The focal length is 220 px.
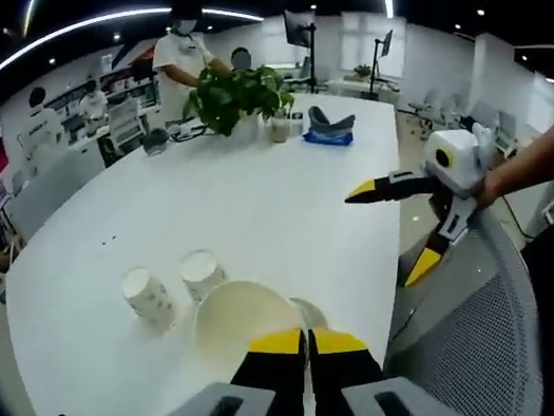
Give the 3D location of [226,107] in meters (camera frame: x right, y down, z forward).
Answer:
(-0.173, -0.331, 0.671)

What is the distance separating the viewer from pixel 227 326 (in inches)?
4.64

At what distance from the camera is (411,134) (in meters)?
3.301

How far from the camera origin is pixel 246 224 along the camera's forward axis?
17.58 inches

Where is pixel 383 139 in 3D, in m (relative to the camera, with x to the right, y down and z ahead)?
(0.426, -0.287, 0.809)

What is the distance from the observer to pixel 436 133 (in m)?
0.195

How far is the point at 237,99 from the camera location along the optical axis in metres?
0.670

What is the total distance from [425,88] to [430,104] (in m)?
0.575

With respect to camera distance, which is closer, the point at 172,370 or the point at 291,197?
the point at 172,370

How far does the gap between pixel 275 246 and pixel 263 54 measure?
19.856 feet

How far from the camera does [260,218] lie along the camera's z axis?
457 mm

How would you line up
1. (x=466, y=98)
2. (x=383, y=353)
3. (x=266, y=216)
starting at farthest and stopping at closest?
(x=466, y=98)
(x=266, y=216)
(x=383, y=353)

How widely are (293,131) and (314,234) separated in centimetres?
55.6

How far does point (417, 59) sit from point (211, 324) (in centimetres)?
582.1

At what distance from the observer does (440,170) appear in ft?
0.685

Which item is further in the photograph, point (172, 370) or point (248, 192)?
point (248, 192)

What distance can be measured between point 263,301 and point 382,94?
11.091 ft

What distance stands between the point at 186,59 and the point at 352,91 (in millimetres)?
2894

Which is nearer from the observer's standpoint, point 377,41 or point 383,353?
point 383,353

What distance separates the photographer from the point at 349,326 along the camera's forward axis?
258mm

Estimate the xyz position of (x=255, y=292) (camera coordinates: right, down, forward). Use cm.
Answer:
(-1.3, 4.8, 12.1)

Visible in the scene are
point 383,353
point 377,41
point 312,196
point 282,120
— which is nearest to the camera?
point 383,353

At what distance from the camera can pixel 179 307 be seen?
0.987 feet
